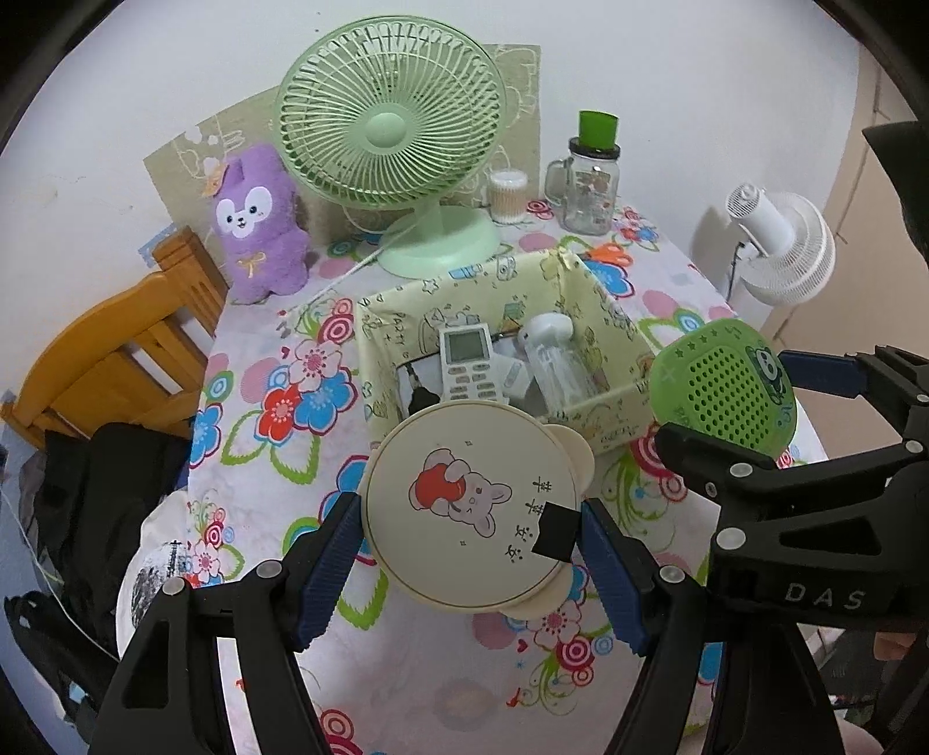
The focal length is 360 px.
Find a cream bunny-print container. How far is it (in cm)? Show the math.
Position in the image: (456, 491)
Edge pixels: (362, 481), (538, 521)
Size in the image = √((538 - 362)² + (521 - 481)²) = 180 px
Real size ≈ 6.1 cm
Depth = focal length × real size / size in the image = 360 × 6.1 / 180 = 12.2 cm
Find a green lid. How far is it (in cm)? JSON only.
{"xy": [598, 126], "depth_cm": 32.6}
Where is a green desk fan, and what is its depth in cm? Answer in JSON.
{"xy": [392, 108], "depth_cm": 21.2}
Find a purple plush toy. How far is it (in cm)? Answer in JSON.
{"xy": [266, 245], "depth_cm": 38.2}
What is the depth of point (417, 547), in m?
0.107
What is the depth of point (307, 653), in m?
0.217
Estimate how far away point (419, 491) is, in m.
0.115
